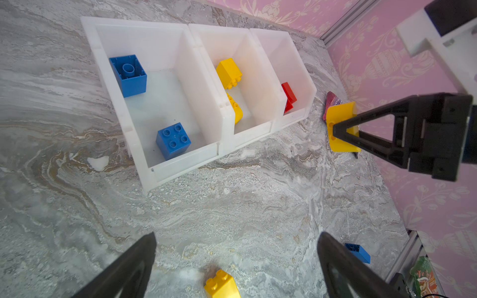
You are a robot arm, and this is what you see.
- Which side is the yellow lego @ <221, 287> on compared to the yellow plastic brick @ <340, 113> in the image, right or left?
- Left
- Is the blue lego @ <131, 77> within 0.1 metres of the gripper's fingertips, taking the shortest straight path? Reply YES or NO.
- NO
- To get the yellow lego @ <221, 287> to the blue lego @ <131, 77>, which way does it have to go in the frame: down or up?
- Up
- When the yellow lego @ <221, 287> is moved to the yellow plastic brick @ <340, 113>, is the motion up or down in the image?
- Up
- Would the fingertips overshoot the level of the yellow lego @ <221, 287> were the gripper moved 0.03 metres forward along its axis? Reply YES or NO.
- NO
